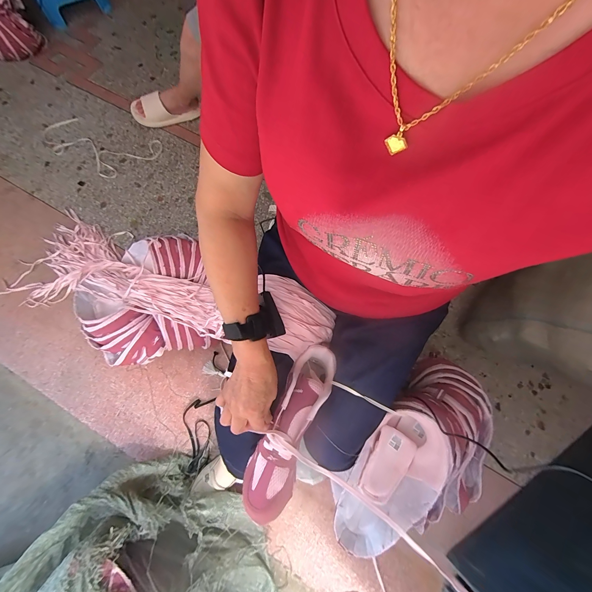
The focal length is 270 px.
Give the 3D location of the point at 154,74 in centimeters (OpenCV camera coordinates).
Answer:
(-74.2, -116.3, 142.3)

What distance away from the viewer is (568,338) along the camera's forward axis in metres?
0.660

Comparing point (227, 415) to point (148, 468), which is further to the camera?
point (148, 468)

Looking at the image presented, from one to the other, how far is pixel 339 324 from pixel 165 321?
0.522 metres

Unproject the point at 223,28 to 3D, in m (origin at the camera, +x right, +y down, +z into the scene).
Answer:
(-0.050, -0.182, 0.184)

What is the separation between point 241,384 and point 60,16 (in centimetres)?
256.1

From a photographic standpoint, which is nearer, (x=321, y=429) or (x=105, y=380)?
(x=321, y=429)

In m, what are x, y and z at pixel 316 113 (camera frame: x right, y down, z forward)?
(0.014, -0.124, 0.183)

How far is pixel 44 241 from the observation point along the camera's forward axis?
103.3cm

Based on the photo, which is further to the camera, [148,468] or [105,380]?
[105,380]

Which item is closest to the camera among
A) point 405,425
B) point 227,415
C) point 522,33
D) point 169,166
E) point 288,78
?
point 522,33

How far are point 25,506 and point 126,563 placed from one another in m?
0.521

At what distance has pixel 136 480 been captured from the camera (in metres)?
0.725

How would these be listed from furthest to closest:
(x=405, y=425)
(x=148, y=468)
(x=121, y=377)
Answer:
1. (x=121, y=377)
2. (x=148, y=468)
3. (x=405, y=425)

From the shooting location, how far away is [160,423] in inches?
32.62

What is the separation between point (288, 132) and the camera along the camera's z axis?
0.655 feet

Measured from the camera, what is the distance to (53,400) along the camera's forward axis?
885mm

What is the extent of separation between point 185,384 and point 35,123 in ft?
4.911

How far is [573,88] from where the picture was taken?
0.134 meters

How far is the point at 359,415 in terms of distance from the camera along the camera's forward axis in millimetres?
436

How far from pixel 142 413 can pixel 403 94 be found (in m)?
0.994

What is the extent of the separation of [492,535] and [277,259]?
874mm

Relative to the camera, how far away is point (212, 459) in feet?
2.597
